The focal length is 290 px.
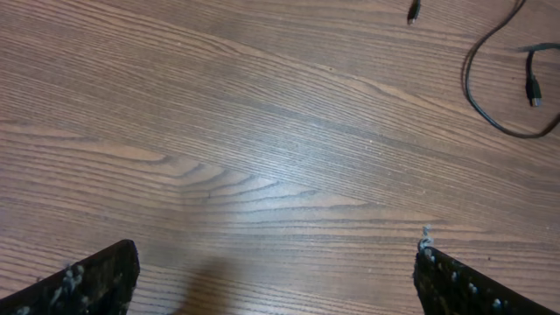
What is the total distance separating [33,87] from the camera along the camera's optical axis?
1.033 ft

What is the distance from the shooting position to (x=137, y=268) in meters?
0.097

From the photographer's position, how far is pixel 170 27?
0.350 metres

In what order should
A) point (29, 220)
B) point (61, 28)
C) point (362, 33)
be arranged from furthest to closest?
point (362, 33) > point (61, 28) > point (29, 220)

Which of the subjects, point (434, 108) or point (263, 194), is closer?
point (263, 194)

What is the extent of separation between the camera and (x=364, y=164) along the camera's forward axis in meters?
0.367

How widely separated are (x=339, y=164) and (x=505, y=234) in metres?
0.256

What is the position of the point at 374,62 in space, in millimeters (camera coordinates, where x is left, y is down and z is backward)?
(-130, -132, -391)

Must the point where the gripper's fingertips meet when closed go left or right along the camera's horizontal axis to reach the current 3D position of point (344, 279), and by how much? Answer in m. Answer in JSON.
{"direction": "right", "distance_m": 0.077}

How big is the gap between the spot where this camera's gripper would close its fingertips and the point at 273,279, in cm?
25.6

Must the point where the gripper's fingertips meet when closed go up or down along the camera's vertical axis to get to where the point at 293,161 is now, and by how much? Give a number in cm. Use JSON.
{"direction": "up", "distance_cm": 3.0}

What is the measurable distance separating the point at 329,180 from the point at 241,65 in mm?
182

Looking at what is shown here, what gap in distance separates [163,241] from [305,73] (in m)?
0.266

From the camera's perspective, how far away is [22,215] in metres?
0.295

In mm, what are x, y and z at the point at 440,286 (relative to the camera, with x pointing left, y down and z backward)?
(-47, 37, -82)

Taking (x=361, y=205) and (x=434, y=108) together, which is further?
(x=434, y=108)

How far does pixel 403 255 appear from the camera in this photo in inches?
14.11

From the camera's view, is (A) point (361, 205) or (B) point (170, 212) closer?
(B) point (170, 212)

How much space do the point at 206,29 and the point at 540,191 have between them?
0.516 metres

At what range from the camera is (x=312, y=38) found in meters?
0.381

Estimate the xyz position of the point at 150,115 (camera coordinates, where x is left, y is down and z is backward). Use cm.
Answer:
(15.2, -4.9, -33.1)

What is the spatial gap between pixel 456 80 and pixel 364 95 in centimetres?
14.9

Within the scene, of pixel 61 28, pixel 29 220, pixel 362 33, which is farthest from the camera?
pixel 362 33

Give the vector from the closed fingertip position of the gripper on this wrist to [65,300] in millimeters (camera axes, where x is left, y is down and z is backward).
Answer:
(48, -2, 32)

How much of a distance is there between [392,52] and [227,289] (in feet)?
1.233

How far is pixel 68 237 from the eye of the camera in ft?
0.981

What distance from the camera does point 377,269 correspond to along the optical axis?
0.350 meters
